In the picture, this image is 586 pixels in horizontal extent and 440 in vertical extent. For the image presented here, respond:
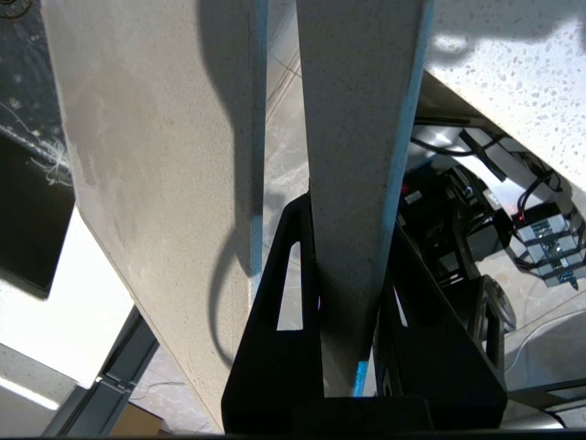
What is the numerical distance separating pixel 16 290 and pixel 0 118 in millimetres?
281

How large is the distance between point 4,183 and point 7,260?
12.3 cm

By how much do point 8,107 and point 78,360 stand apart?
1.308 feet

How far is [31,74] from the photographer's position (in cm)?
55.9

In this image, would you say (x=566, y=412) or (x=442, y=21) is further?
(x=566, y=412)

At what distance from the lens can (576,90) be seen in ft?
0.80

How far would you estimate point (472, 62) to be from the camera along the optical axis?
247mm

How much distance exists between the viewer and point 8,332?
0.59 m

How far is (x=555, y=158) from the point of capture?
0.896 feet

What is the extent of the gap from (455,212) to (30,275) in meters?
0.82

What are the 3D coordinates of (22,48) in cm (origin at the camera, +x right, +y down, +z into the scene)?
(-37.1, -23.5, 53.9)

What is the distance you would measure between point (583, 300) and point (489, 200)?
522 mm

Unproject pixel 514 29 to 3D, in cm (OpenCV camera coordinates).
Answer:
(13.4, -11.5, 23.1)

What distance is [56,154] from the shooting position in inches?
24.47

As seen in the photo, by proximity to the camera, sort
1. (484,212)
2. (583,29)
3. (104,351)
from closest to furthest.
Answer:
(583,29) → (104,351) → (484,212)

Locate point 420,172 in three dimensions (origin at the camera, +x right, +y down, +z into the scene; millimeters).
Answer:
(293, -108, 890)

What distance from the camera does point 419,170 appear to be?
34.90 inches

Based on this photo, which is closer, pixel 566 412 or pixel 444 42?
pixel 444 42

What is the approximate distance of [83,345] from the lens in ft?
1.85

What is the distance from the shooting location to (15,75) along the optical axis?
0.57m

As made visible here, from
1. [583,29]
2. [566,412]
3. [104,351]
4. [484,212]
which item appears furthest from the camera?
[484,212]

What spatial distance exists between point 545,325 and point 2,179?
1397mm

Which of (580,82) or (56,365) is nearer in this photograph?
(580,82)
